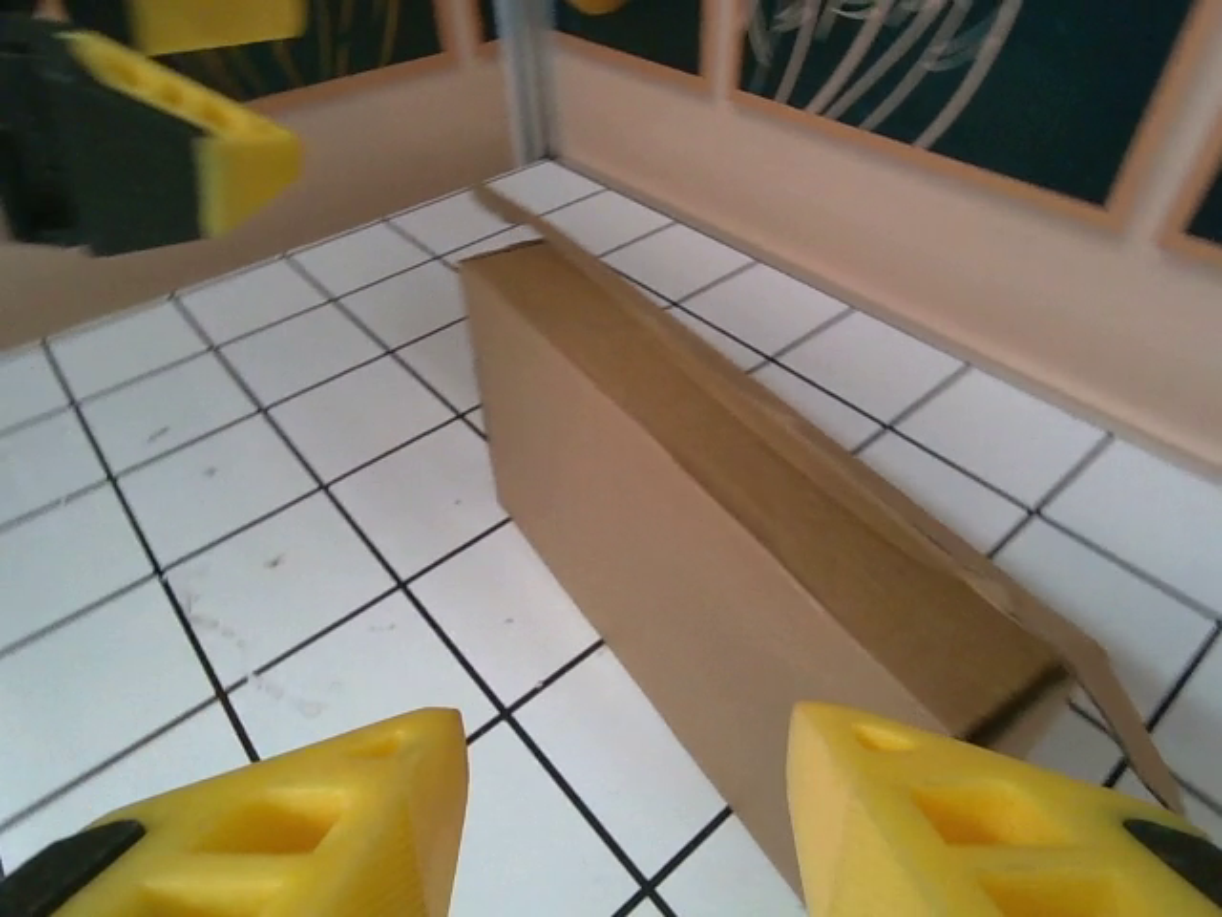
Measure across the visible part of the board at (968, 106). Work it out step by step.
Actual size ≈ 26.3 cm
Edges: (776, 106), (1152, 106)
Size in pixels = 1152 - 776 = 376 px
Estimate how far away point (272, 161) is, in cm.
23.3
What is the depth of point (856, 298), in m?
0.597
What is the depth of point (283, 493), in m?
0.462
